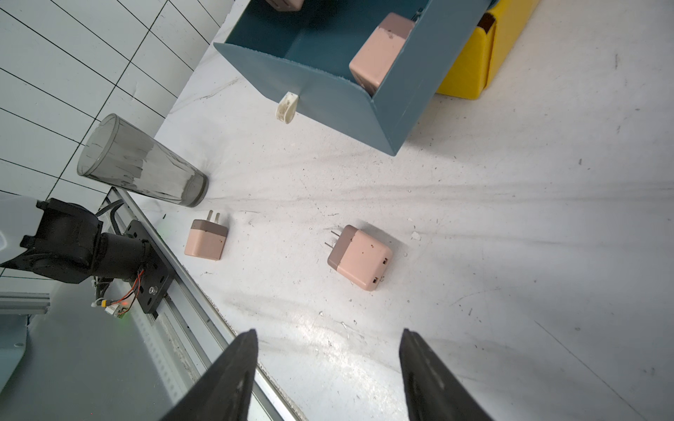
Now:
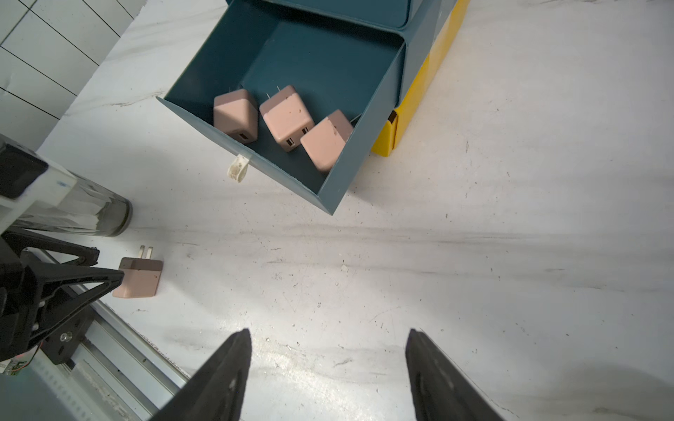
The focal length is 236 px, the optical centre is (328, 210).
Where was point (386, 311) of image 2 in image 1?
[477, 293]
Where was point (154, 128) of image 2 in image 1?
[229, 110]
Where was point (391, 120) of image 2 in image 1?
[484, 28]
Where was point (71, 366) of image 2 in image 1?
[155, 317]
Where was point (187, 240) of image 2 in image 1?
[249, 208]
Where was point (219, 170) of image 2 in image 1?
[281, 140]
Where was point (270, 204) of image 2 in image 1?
[329, 168]
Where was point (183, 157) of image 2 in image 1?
[250, 132]
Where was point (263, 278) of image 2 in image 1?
[318, 245]
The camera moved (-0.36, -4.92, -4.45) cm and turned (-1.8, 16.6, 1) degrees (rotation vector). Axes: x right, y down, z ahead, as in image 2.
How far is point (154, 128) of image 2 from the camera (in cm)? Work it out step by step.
Same point in image 1: (229, 110)
Lens distortion: small, but non-square pixels can throw off triangulation
Depth ~ 40.8 cm
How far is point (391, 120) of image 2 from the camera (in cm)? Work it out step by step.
Same point in image 1: (484, 28)
Lens distortion: small, but non-square pixels can throw off triangulation
Depth ~ 24.0 cm
